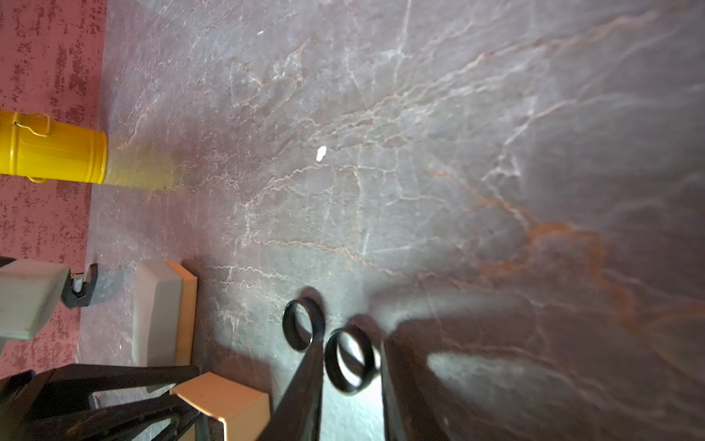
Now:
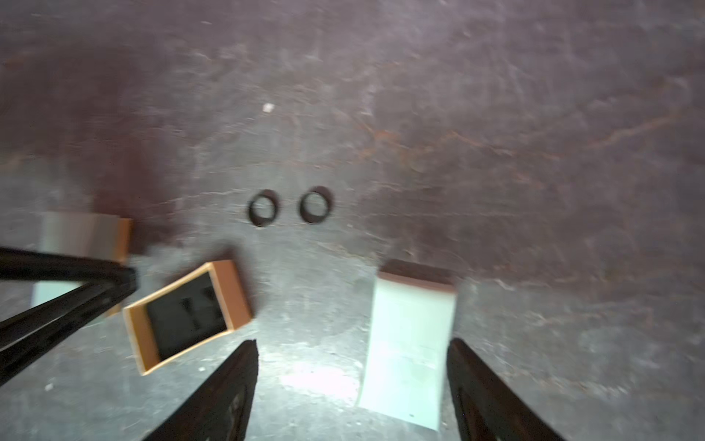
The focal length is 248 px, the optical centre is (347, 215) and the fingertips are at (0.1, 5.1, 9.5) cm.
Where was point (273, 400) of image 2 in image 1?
out of view
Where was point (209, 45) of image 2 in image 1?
[263, 63]
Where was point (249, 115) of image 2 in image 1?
[298, 165]
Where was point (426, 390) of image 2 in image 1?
out of view
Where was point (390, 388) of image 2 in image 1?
out of view
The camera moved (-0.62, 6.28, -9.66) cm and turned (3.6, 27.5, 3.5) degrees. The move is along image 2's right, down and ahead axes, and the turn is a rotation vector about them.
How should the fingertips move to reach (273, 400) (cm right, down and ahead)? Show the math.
Match in image 1: out of view, so can't triangulate
Depth ~ 18.4 cm
Right of the camera ~ -5.5 cm
Down from the camera ~ 12.8 cm
Offset = (right, down, depth) - fingertips = (-5.5, 12.8, 18.4) - (0.1, 5.1, 9.5) = (-5.6, 7.7, 8.9) cm
Between the fingers? no
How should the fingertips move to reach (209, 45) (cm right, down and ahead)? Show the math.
Match in image 1: (263, 63)
Lens distortion: small
With the camera's turn undone = (263, 63) rotated by (-3.6, -27.5, -3.5) degrees = (83, 44)
Disparity in x = 83 - 209 = -126 px
Pixels from centre = 83 - 347 = -264 px
Depth = (focal length * move right - pixels from centre * move ahead) / disparity = (248 * (-0.62) - (-264) * (-9.66)) / (-126) = (-153.76 - 2550.24) / (-126) = -2704 / (-126) = 21.5 cm
Right of the camera ~ -12.1 cm
Down from the camera ~ -13.8 cm
Offset = (right, down, depth) - fingertips = (-12.1, -13.8, 21.5) - (0.1, 5.1, 9.5) = (-12.2, -18.9, 12.0) cm
Between the fingers? no
